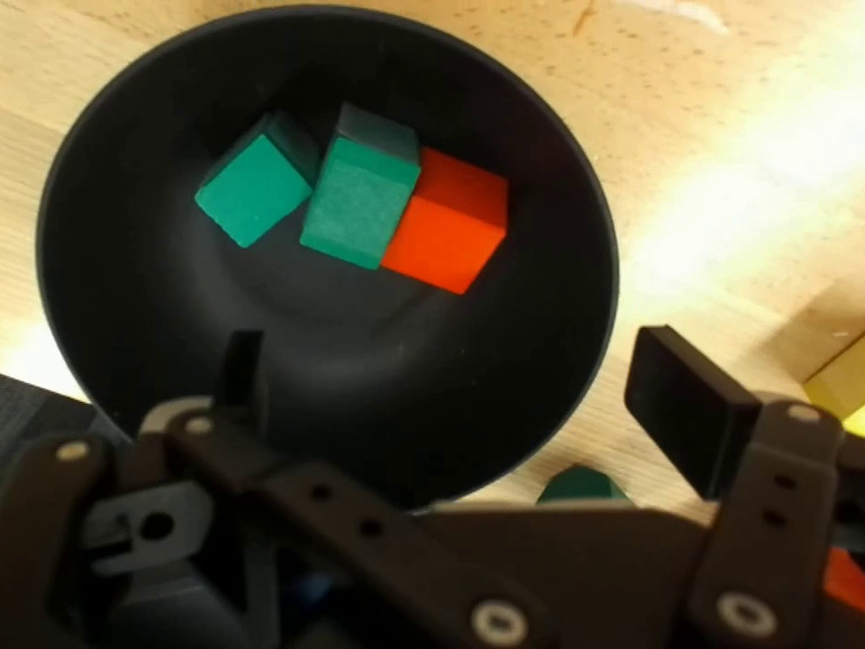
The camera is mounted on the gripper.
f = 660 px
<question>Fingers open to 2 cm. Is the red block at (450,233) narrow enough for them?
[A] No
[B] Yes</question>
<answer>A</answer>
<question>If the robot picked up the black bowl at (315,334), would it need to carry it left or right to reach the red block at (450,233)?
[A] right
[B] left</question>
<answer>A</answer>
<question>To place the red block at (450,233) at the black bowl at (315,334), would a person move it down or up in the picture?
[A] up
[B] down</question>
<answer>B</answer>
